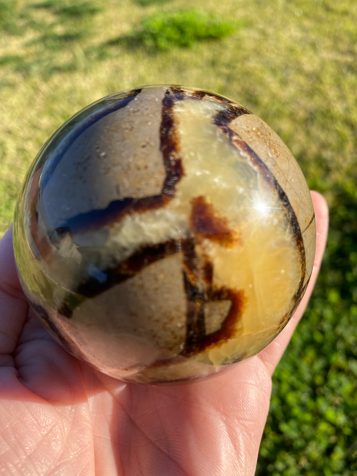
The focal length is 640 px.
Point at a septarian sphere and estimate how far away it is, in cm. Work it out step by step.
Pixel: (163, 235)
Edges: (16, 259), (311, 209)
Apparent span = sqrt((311 - 16)**2 + (259 - 209)**2) = 299 px
Real span ~ 7.7 cm
Depth = focal length * real span / apparent span = 640 * 7.7 / 299 = 16.5 cm
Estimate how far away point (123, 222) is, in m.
0.16
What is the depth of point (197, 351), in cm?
16.6
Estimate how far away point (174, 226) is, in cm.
16.0
